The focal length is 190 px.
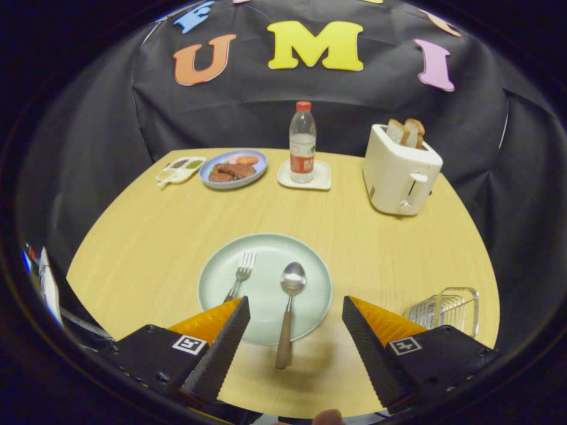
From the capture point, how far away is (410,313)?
0.639ft

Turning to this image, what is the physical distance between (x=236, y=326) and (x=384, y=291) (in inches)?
9.76

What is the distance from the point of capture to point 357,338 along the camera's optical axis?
89mm

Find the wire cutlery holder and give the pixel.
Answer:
(448,307)

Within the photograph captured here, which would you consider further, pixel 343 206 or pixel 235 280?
pixel 343 206

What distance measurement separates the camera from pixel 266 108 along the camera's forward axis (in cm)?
63.3

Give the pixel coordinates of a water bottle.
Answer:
(302,141)

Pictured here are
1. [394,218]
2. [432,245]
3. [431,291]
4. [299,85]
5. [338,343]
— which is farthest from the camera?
[299,85]

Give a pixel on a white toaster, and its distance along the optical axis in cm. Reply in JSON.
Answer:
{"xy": [401, 171], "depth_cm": 29.8}

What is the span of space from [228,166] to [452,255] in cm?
62.7

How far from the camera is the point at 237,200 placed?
44.6 centimetres

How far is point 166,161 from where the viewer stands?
67.1cm

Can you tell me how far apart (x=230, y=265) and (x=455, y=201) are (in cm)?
63.9

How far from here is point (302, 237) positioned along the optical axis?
0.352 m

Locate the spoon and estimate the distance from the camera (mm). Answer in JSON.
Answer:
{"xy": [290, 307], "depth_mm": 235}

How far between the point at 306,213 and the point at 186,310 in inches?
12.54

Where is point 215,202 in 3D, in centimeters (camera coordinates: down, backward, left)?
(-2.8, -44.5, 16.7)

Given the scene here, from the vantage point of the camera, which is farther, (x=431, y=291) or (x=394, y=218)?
(x=394, y=218)

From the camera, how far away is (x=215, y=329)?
86mm

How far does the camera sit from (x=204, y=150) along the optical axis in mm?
709

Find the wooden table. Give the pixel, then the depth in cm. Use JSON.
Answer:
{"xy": [153, 236], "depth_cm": 36.2}

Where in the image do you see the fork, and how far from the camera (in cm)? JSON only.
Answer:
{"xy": [240, 277], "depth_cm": 27.9}

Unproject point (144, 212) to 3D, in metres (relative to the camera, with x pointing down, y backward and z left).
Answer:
(-0.002, -0.429, 0.394)
